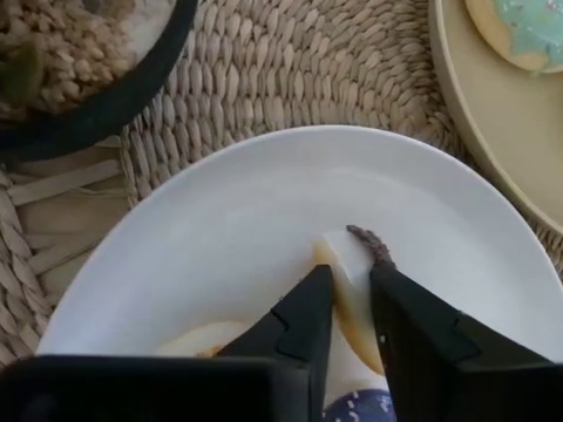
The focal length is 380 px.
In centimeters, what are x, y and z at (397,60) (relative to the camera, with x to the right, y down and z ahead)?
(5.3, -6.9, 17.1)

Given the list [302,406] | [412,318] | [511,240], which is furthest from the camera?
[511,240]

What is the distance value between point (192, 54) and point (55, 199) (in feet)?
0.24

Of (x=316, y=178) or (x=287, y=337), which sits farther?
(x=316, y=178)

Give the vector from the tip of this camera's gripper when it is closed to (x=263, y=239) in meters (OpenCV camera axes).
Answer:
(-0.023, -0.010, 0.030)

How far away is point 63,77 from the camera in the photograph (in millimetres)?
82

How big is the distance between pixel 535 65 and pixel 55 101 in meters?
0.19

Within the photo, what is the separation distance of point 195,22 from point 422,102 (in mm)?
104

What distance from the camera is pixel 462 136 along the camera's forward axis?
155mm

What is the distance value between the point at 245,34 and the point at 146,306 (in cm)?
10.9

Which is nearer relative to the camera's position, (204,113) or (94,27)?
(94,27)

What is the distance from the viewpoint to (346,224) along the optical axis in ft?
0.48

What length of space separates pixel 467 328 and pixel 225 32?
137 mm

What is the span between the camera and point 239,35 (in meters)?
0.15

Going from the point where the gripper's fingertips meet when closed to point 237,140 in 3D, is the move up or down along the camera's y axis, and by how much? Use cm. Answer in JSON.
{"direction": "up", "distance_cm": 4.7}

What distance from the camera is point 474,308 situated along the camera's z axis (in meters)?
0.16

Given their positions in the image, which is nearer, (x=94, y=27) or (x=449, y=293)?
(x=94, y=27)

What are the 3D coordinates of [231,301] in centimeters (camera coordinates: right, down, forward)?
(-1.7, 3.2, 13.4)

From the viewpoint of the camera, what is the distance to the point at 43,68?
0.262ft

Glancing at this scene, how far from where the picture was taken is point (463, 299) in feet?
0.52

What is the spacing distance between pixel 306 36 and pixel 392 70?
0.136ft

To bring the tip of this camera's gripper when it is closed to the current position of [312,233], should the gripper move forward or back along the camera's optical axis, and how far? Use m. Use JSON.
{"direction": "forward", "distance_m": 0.035}

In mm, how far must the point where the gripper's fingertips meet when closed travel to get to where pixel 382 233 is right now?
50

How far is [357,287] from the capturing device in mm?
101

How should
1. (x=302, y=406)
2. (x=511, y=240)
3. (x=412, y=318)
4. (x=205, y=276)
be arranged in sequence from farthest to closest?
(x=511, y=240), (x=205, y=276), (x=412, y=318), (x=302, y=406)

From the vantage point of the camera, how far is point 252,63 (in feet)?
0.50

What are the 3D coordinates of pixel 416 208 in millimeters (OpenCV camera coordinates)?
(56, -1, 152)
